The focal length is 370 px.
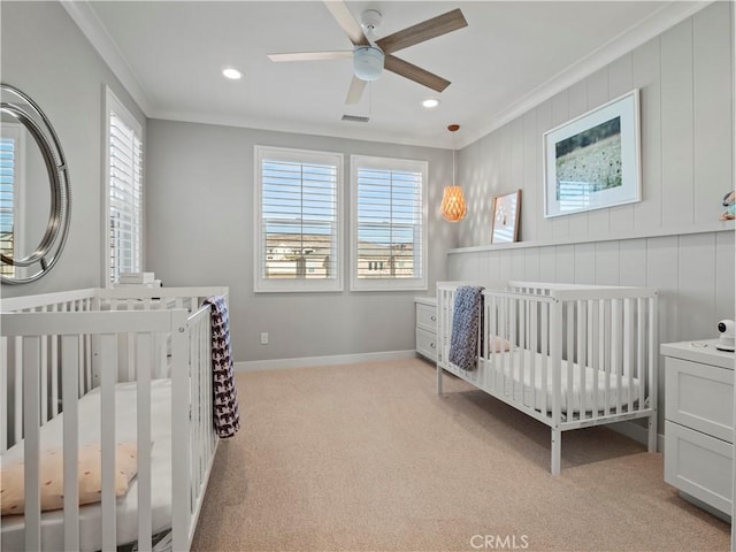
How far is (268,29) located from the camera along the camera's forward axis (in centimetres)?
227

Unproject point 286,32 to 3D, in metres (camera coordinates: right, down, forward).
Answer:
(-0.50, -1.50, 2.31)

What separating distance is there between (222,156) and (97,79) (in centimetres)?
129

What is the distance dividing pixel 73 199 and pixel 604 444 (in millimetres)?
3306

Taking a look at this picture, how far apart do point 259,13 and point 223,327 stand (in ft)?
5.82

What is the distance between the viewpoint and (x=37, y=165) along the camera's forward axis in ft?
5.68

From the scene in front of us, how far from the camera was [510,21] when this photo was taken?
7.16ft

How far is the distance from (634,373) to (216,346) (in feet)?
7.80

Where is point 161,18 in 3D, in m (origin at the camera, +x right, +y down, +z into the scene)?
(-1.20, -1.50, 2.18)

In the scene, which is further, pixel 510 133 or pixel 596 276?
pixel 510 133

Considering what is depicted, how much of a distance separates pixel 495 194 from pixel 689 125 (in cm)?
172

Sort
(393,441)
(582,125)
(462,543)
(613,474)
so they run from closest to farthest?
(462,543)
(613,474)
(393,441)
(582,125)

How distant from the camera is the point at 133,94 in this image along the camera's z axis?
9.73 feet

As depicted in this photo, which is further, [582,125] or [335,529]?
[582,125]

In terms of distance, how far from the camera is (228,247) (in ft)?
11.9

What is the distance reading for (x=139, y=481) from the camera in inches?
39.8

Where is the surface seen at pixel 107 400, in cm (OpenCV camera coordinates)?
(-72, 34, 103)

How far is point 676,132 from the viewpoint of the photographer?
2.07 meters

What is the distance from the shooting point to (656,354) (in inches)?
83.4

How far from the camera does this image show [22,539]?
3.29 ft

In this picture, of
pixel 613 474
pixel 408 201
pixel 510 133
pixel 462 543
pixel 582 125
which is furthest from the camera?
pixel 408 201

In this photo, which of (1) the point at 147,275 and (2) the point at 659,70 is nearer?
(2) the point at 659,70

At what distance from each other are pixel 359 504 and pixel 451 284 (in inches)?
70.2
